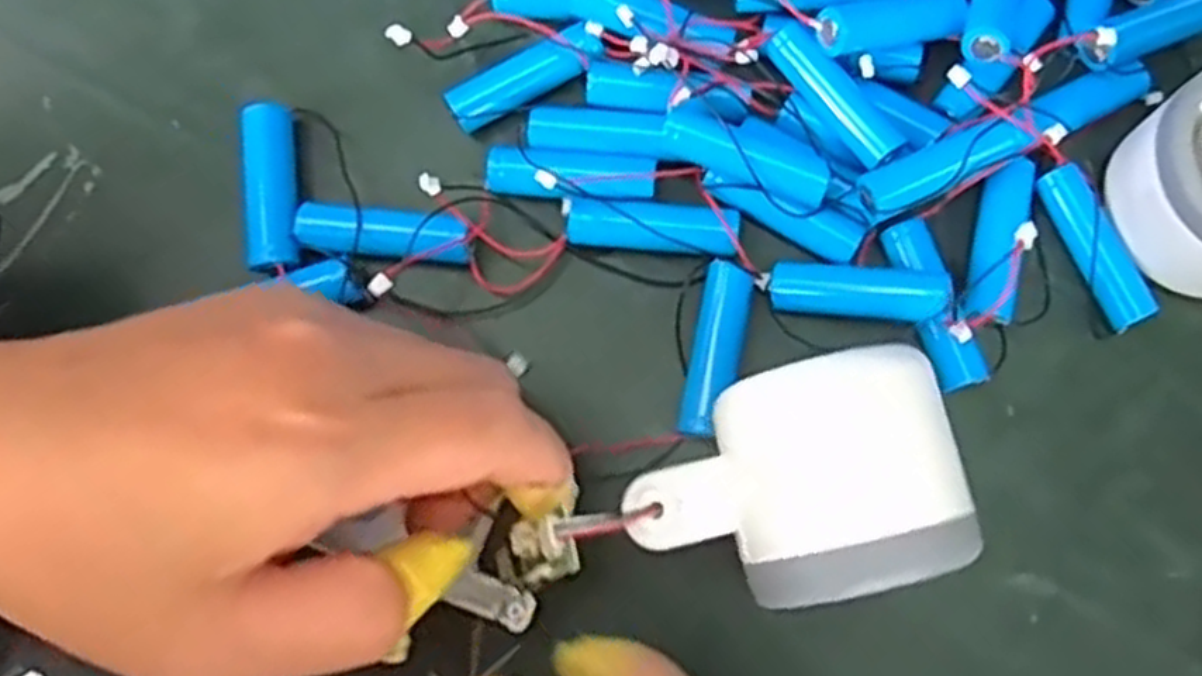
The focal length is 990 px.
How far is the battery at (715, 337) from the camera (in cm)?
28.6
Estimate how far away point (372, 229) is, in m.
0.282
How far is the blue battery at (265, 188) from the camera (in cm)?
29.5
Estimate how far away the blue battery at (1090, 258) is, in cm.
29.8
